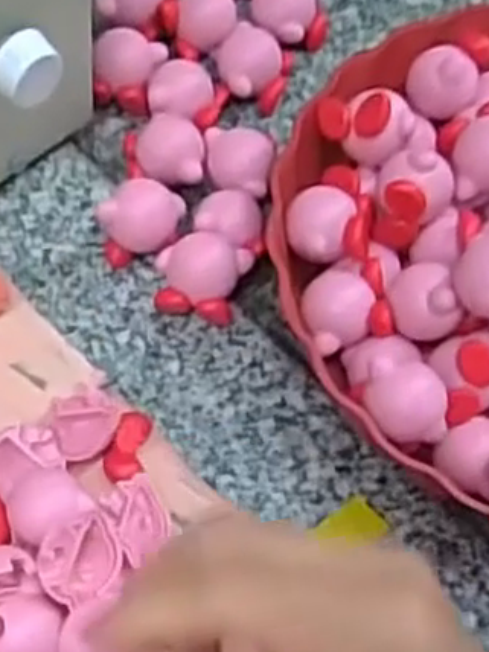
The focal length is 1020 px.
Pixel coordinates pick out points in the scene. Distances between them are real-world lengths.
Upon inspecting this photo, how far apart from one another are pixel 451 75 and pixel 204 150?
0.107 m

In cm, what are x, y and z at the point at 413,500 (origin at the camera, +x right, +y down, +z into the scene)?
(6.5, 6.8, 39.6)

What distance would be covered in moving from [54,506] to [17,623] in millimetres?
42

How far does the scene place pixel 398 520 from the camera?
0.391m

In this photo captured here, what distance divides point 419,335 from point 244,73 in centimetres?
16.3

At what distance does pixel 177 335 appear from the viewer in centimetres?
42.2

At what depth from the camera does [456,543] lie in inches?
15.30

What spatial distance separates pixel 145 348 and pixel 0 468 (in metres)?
0.085

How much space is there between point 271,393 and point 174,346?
0.044m

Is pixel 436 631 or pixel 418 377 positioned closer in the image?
pixel 436 631

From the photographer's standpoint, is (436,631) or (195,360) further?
(195,360)

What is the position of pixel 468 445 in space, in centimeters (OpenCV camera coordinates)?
(8.2, 4.5, 38.6)

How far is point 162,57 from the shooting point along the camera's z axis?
0.486 metres

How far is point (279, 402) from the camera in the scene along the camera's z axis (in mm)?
411

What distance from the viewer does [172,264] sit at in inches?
16.33

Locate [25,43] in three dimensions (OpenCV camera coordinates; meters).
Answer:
(-0.079, -0.101, 0.374)

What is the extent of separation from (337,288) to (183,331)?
0.065 meters

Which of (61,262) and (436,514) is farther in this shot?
(61,262)

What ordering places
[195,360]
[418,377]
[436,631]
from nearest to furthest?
1. [436,631]
2. [418,377]
3. [195,360]

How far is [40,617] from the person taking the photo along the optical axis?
1.066ft

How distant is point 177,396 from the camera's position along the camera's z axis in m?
0.407

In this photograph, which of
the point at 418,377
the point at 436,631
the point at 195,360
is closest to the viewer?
the point at 436,631

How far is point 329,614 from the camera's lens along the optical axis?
24.0cm
